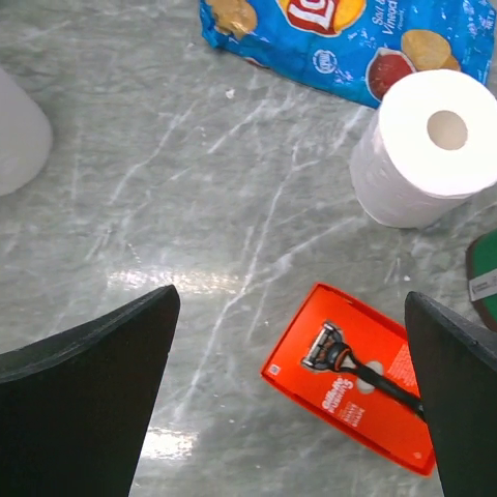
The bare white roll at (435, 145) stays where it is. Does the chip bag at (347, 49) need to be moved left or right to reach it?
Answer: right
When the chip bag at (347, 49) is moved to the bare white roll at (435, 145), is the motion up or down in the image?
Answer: down
